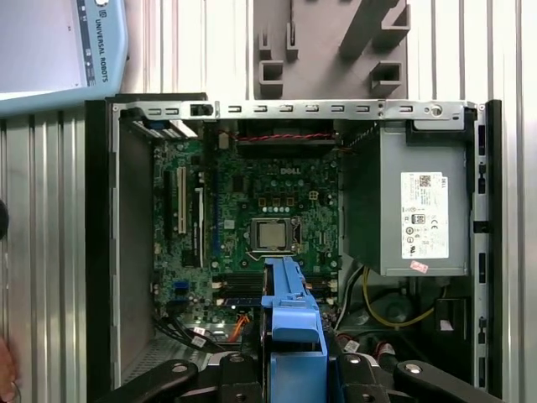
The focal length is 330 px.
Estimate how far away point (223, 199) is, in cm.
43.7
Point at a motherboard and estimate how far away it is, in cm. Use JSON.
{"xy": [232, 210], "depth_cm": 43.7}
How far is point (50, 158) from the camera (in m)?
0.45
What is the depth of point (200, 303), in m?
0.43
